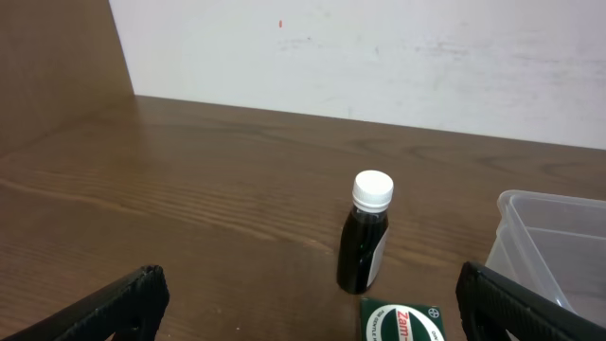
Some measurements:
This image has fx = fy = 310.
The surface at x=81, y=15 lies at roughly 22.4 inches from the camera.
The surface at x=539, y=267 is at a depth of 7.6 inches.
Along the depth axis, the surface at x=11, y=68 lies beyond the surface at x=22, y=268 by 7.1 inches.
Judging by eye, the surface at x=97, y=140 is 20.4 inches from the camera.
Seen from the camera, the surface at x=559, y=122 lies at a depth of 20.6 inches.
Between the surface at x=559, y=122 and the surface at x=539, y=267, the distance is 18.2 inches.
